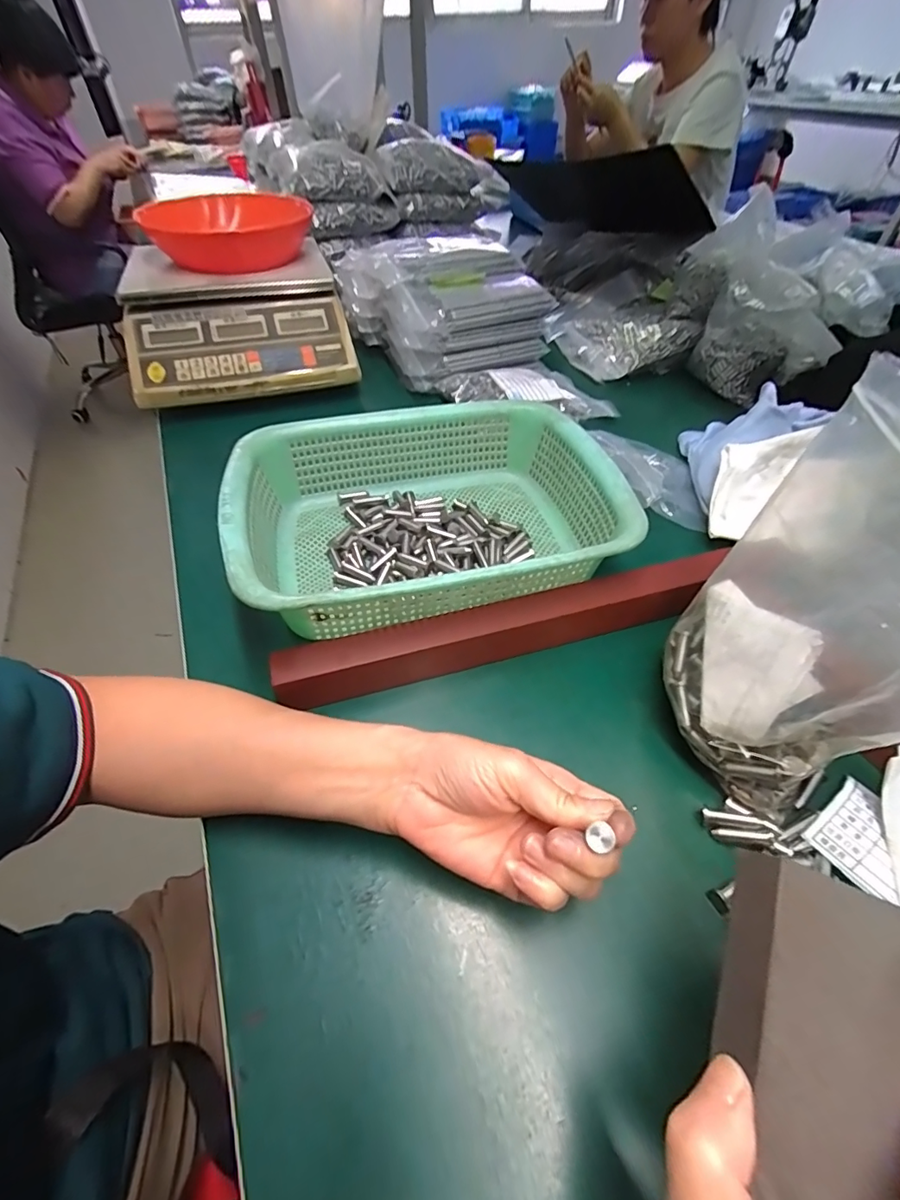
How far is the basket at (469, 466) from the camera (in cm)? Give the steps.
Opposite edges: (221, 552), (620, 471)
Physical size ≈ 33.7 cm
Size in the image = √((620 − 221)² + (552 − 471)²) = 407 px
Focal length ≈ 480 px
Distance = focal length × physical size ÷ size in the image = 480 × 33.7 ÷ 407 = 39.7 cm
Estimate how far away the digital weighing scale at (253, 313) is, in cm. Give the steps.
Opposite edges: (121, 330), (350, 330)
Physical size ≈ 29.1 cm
Size in the image = 350 − 121 = 229 px
Distance = focal length × physical size ÷ size in the image = 480 × 29.1 ÷ 229 = 61.0 cm
